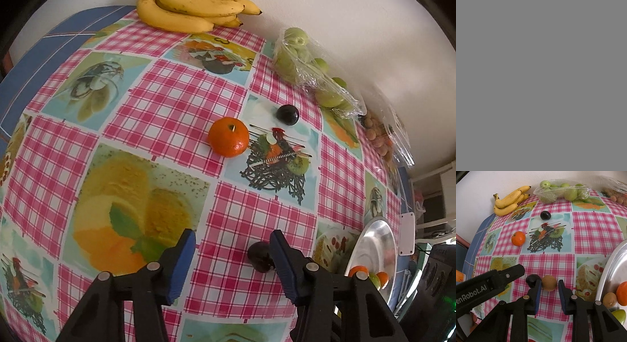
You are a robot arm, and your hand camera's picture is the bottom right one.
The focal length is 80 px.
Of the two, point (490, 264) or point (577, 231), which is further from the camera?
point (490, 264)

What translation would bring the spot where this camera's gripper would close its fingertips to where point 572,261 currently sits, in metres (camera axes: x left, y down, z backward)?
(-0.043, -0.036, -0.011)

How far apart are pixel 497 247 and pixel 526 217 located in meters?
0.136

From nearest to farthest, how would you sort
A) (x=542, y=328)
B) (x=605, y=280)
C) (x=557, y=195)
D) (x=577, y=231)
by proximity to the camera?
1. (x=605, y=280)
2. (x=542, y=328)
3. (x=577, y=231)
4. (x=557, y=195)

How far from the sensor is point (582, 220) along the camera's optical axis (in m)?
0.162

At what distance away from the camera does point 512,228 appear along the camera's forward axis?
246 mm

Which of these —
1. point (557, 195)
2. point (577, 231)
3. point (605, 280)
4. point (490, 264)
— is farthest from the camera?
point (490, 264)

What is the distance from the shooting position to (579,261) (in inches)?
5.23

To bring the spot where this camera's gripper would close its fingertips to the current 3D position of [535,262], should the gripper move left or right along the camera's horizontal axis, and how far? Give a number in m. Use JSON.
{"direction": "left", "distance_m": 0.026}

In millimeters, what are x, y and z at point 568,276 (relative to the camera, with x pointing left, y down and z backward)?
(-47, 34, -131)

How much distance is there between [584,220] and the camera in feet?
0.525

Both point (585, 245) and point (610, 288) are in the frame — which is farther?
point (585, 245)

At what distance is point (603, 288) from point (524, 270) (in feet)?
0.418

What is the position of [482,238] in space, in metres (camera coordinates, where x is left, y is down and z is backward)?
(0.336, -0.107, -0.355)

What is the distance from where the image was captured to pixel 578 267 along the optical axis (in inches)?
5.10

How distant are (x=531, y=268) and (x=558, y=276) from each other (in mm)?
58

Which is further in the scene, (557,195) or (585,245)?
(557,195)

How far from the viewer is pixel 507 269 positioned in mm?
98

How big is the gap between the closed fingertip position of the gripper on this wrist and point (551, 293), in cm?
2.2

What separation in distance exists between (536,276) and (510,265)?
0.279 feet

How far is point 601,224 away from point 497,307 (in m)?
0.239

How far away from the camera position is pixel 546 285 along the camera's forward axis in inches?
4.72

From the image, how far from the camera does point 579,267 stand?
0.129 metres

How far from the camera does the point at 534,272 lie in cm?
15.7

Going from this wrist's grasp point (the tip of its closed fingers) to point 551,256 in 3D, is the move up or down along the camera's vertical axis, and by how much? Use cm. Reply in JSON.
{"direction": "up", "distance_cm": 4.5}

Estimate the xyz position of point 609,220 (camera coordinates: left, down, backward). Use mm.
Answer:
(-169, -98, -135)

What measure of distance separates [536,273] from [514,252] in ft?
0.283
